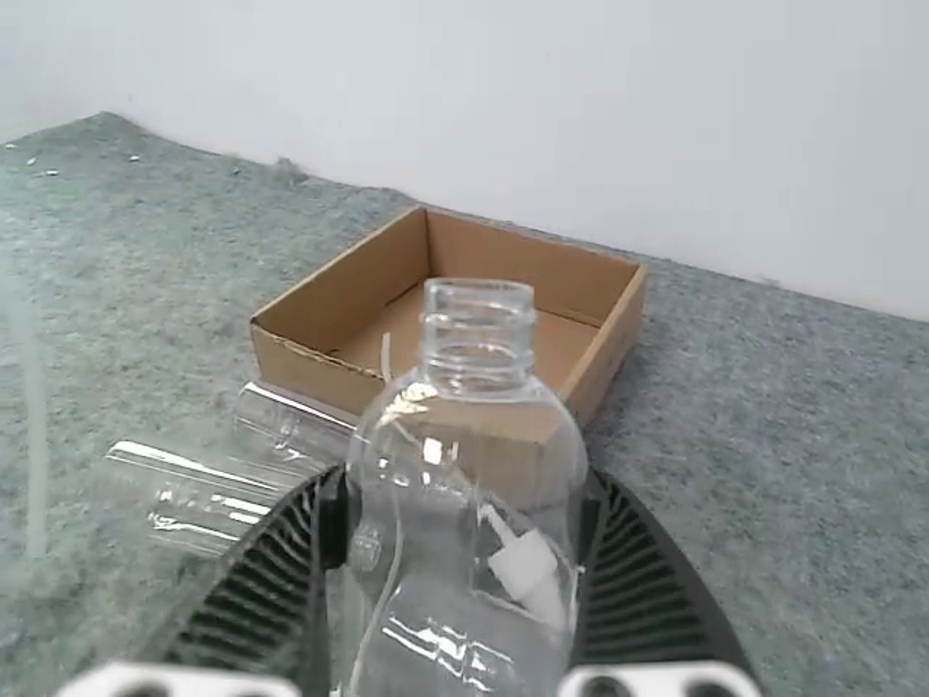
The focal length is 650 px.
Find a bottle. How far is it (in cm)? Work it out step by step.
Position in the image: (466, 472)
Opposite edges: (349, 485), (580, 495)
Apparent size = √((580 − 349)² + (495 − 485)²) = 231 px
Real size ≈ 4.1 cm
Distance from the camera = focal length × real size / apparent size = 650 × 4.1 / 231 = 11.5 cm
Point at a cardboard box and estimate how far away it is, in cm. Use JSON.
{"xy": [317, 334], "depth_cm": 35.9}
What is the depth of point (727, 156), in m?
0.421
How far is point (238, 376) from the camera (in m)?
0.357
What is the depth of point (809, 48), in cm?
37.0
